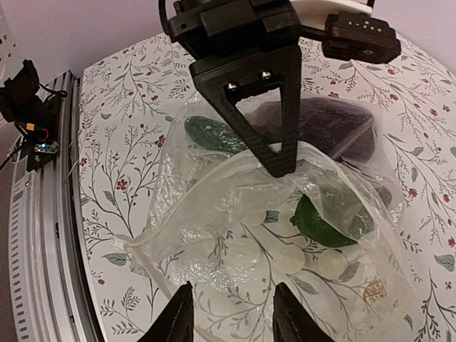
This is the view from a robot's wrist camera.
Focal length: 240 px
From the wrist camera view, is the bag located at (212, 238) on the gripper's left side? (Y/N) Y
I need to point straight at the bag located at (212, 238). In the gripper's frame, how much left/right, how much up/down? left: 2 centimeters; down: 7 centimeters
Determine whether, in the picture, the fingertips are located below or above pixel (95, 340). above
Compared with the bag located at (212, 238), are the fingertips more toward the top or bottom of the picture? bottom
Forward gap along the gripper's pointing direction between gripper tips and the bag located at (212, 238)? 12 centimeters
